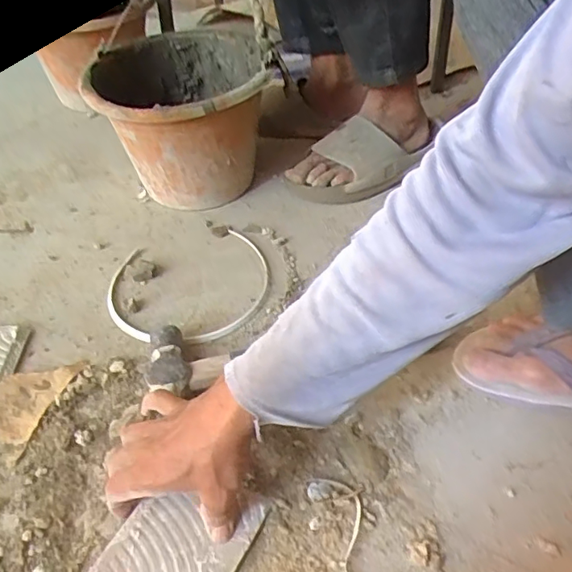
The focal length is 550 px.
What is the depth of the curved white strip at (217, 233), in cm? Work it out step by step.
Edge pixels: (109, 315), (268, 264)
Real size ≈ 19.5 cm
Size in pixels = √((268 − 109)² + (315 − 264)²) = 167 px
Depth = focal length × real size / size in pixels = 550 × 19.5 / 167 = 64.2 cm
